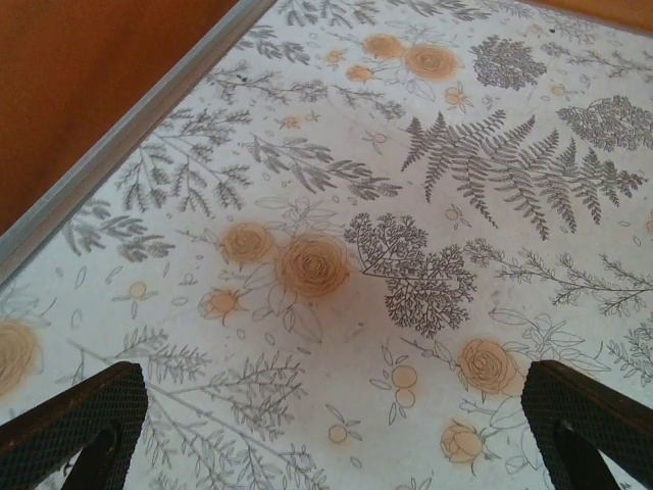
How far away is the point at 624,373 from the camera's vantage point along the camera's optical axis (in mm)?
199

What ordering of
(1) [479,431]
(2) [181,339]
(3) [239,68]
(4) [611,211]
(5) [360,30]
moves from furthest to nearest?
(5) [360,30] → (3) [239,68] → (4) [611,211] → (2) [181,339] → (1) [479,431]

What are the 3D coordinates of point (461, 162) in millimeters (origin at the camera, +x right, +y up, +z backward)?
(89, 53, -262)

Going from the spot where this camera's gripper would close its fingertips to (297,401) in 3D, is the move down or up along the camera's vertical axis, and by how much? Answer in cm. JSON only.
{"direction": "down", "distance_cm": 4.4}

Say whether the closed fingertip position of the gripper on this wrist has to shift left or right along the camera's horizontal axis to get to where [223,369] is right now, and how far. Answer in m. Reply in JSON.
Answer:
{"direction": "left", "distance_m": 0.054}

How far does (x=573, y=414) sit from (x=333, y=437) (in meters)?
0.13

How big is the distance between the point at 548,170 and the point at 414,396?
17.2 centimetres

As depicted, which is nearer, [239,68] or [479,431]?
[479,431]

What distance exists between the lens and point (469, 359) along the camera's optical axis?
0.20 metres

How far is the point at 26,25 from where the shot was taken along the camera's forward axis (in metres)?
0.25

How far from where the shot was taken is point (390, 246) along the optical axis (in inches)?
9.18

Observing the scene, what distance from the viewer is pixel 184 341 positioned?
20.7 centimetres

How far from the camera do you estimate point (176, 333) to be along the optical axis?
0.21m

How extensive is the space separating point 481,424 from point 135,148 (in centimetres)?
26.6

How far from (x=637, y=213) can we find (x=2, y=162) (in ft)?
1.35

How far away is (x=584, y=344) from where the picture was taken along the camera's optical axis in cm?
20.6

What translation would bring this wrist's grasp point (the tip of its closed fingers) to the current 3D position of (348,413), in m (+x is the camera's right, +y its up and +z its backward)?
(0.008, -0.049, -0.095)

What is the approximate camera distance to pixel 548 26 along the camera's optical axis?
1.082 feet

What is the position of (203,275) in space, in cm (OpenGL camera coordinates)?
(-7.0, -1.8, -22.5)

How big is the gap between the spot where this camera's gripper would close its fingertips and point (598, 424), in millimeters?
53

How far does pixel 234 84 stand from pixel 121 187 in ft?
0.37

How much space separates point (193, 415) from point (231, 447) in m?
0.02

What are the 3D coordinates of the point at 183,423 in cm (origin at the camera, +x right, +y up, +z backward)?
(-6.9, -8.6, -18.9)

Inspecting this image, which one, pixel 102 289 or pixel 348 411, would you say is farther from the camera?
pixel 102 289

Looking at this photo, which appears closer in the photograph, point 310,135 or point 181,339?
point 181,339

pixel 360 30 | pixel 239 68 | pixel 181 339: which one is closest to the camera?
pixel 181 339

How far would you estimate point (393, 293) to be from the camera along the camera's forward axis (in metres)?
0.22
